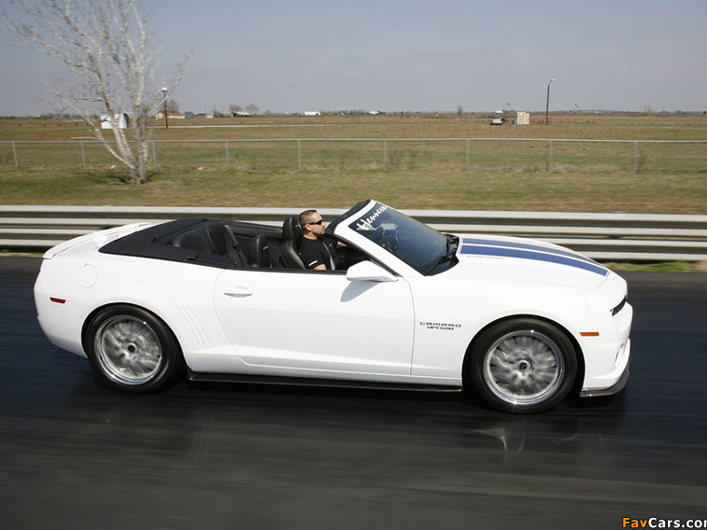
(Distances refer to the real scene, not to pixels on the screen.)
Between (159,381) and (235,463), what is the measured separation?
1.25 metres

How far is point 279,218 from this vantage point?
10.1m

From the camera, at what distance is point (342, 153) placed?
34.0 meters

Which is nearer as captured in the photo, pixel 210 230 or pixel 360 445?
pixel 360 445

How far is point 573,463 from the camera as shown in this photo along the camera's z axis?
13.2 feet

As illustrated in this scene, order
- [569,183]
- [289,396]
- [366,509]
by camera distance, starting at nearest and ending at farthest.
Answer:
1. [366,509]
2. [289,396]
3. [569,183]

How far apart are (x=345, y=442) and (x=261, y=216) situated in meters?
6.23

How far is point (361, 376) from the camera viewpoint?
474 cm

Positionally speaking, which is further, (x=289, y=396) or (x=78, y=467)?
(x=289, y=396)

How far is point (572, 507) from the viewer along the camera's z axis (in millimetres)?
3563

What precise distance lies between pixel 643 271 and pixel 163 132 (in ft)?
216

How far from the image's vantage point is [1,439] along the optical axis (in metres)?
4.41

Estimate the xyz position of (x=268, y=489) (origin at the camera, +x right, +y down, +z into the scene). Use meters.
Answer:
(-0.48, 1.27, 3.78)

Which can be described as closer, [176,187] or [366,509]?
[366,509]

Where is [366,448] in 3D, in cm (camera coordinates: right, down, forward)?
(8, 117, 426)

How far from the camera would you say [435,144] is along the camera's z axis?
134 ft

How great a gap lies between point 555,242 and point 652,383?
15.2ft

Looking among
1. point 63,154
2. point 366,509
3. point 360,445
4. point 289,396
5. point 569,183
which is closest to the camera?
point 366,509

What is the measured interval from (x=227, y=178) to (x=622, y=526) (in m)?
18.4

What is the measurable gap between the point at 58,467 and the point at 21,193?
17325 millimetres

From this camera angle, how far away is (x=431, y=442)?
4.32 meters

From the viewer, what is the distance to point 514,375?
181 inches

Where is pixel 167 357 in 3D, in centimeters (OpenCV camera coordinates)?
(-138, 69, 497)
